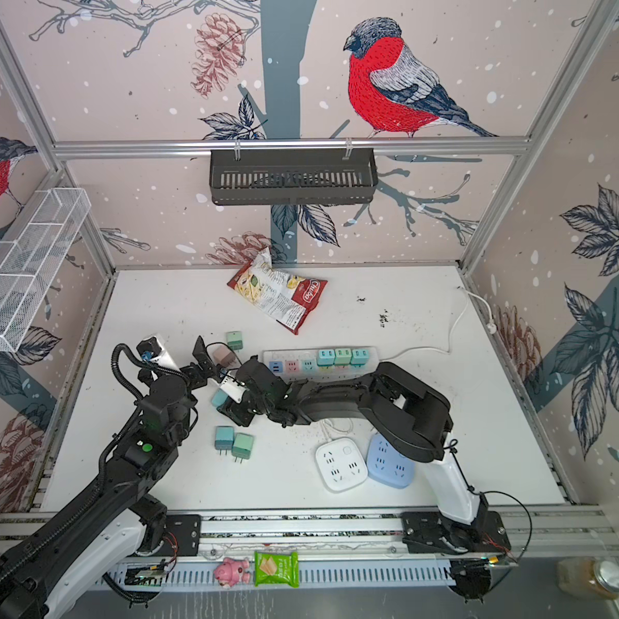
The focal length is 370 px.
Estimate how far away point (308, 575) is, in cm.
71.0
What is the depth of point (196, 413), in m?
0.729
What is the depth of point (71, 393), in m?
1.002
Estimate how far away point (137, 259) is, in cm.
126.0
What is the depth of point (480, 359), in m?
1.009
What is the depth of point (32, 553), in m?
0.437
